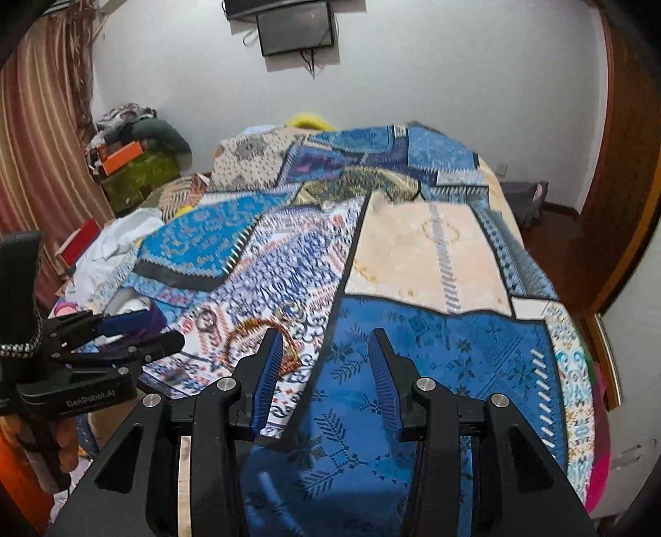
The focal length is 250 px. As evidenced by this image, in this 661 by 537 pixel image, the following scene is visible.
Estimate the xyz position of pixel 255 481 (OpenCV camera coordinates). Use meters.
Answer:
(-0.034, 0.106, 0.094)

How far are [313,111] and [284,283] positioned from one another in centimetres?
139.8

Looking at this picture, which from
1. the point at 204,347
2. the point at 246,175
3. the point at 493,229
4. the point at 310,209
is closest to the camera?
the point at 204,347

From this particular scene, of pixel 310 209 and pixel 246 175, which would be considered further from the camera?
pixel 246 175

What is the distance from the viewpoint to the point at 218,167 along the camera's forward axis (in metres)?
0.648

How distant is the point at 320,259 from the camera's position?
0.253 meters

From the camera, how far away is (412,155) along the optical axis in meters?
0.608

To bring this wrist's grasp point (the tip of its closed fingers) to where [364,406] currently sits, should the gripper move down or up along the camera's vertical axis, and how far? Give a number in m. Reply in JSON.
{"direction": "down", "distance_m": 0.041}

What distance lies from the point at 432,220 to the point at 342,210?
12.8 cm

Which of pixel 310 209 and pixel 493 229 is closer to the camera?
pixel 493 229

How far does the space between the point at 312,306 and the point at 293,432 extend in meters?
0.108

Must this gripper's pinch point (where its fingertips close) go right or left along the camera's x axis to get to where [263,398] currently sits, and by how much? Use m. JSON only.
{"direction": "left", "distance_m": 0.021}

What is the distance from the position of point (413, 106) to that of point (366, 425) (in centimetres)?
151.1

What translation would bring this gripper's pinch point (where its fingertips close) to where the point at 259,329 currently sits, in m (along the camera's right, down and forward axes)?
(-0.052, 0.009, 0.071)

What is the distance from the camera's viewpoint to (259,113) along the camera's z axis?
1298mm

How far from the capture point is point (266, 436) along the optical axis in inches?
4.57

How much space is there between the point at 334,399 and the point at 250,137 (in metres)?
0.726

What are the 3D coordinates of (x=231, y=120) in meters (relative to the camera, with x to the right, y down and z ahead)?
(-0.573, -0.968, 1.338)

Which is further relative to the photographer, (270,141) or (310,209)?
(270,141)

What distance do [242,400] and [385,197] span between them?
34.8cm

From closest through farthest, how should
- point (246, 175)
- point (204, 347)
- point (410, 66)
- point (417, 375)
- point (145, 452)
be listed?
point (145, 452), point (417, 375), point (204, 347), point (246, 175), point (410, 66)

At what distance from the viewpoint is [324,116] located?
127.3 centimetres

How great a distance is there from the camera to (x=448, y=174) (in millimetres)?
532

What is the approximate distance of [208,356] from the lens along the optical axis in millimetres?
183

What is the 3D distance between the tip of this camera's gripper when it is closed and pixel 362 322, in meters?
0.069

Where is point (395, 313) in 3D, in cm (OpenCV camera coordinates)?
(5.9, 3.2, 19.6)

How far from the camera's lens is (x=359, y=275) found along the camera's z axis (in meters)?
0.241
